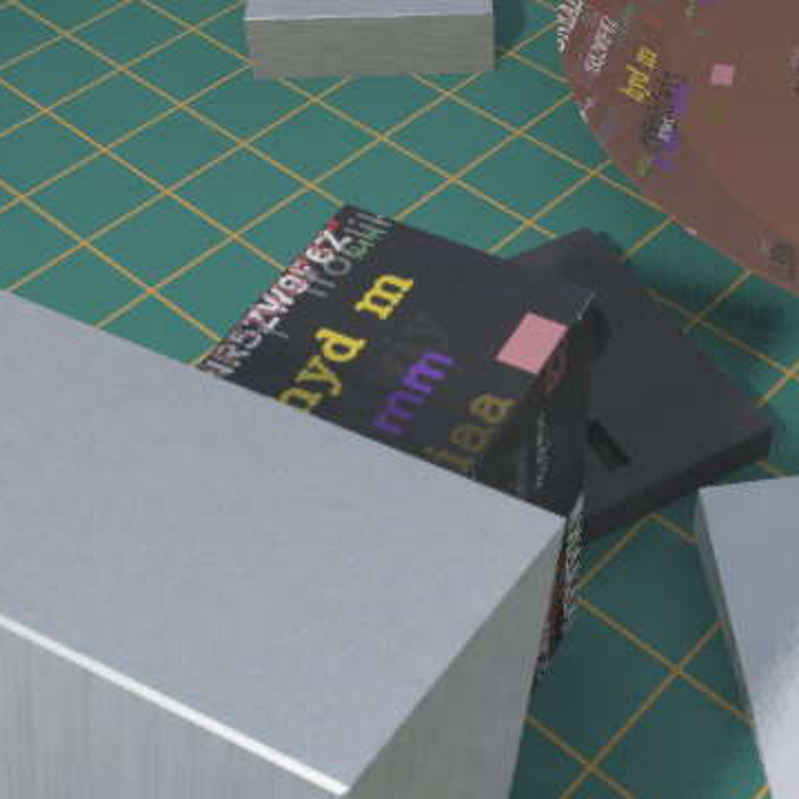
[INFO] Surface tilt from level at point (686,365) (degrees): 0
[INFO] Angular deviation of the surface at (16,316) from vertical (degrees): 71
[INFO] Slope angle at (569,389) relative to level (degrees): 90
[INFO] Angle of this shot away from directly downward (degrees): 42
